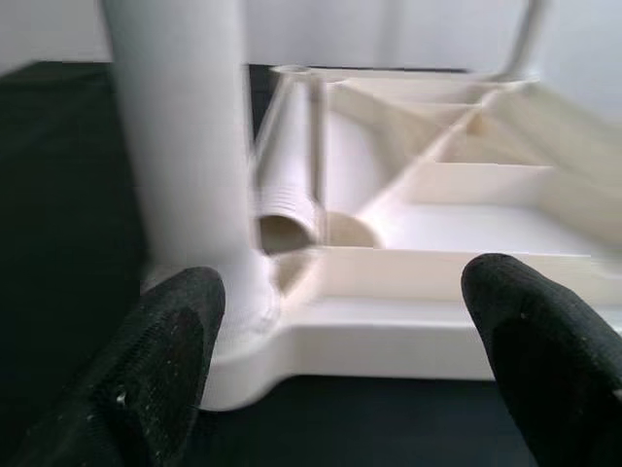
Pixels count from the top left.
Question: Depth of the surface at x=531, y=433 from the viewer?
Answer: Around 7.3 cm.

Question: How far does the surface at x=540, y=380 sit from the surface at x=531, y=433?
Answer: My estimate is 1.1 cm.

Question: Depth reading at the surface at x=466, y=284?
Answer: 9.9 cm, roughly.

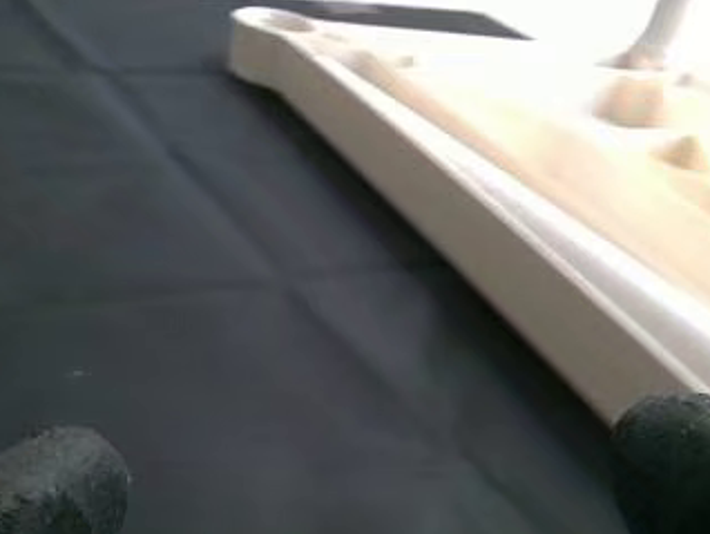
Question: Depth of the surface at x=478, y=492 from the viewer?
Answer: Around 28.8 cm.

Question: How far does the surface at x=443, y=452 sit from the surface at x=81, y=461?
Answer: My estimate is 22.5 cm.

Question: Depth reading at the surface at x=443, y=452?
Answer: 30.3 cm, roughly.

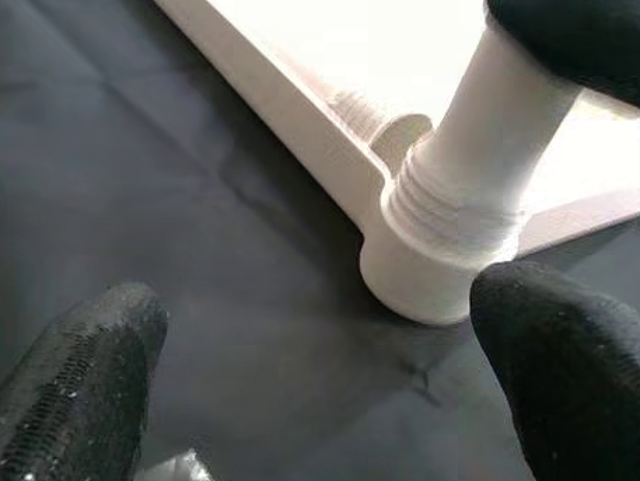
Question: Depth of the surface at x=443, y=140 from the viewer?
Answer: Around 20.7 cm.

Question: How far does the surface at x=443, y=140 sit from the surface at x=191, y=178?
Answer: My estimate is 13.3 cm.

Question: Depth reading at the surface at x=472, y=264?
Answer: 22.0 cm, roughly.

